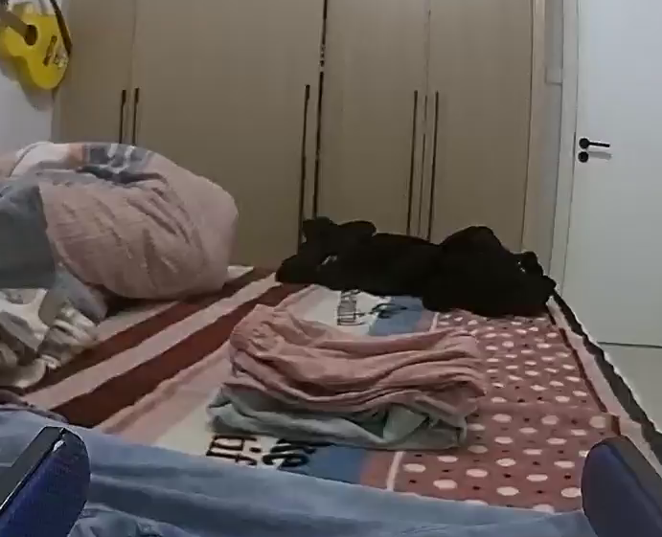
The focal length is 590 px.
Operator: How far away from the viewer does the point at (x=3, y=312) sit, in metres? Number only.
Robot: 0.698
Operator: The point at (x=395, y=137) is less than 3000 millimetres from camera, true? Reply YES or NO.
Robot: YES
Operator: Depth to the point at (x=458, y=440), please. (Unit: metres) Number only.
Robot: 0.594
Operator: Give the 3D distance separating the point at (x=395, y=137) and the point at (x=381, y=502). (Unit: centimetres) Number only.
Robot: 198.6
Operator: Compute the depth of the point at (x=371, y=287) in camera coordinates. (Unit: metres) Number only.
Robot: 1.343
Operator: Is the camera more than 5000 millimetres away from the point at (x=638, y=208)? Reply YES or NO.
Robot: NO
